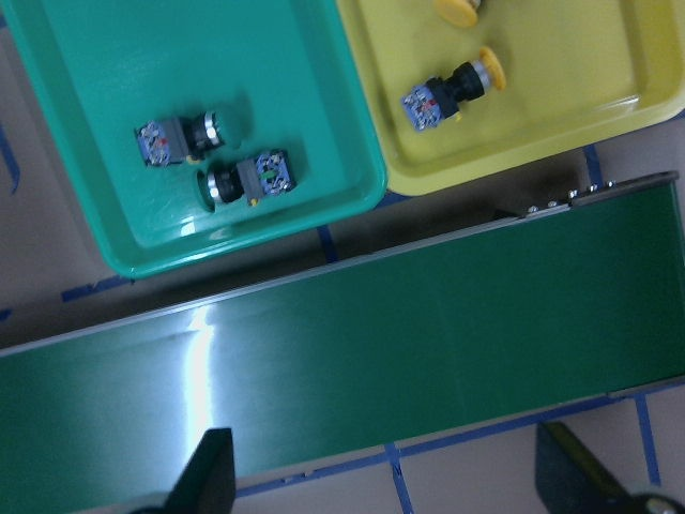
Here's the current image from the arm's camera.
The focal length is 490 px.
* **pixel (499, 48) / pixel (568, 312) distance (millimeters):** 217
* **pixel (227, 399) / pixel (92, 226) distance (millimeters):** 186
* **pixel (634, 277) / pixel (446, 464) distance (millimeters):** 246
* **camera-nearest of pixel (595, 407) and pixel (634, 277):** pixel (634, 277)
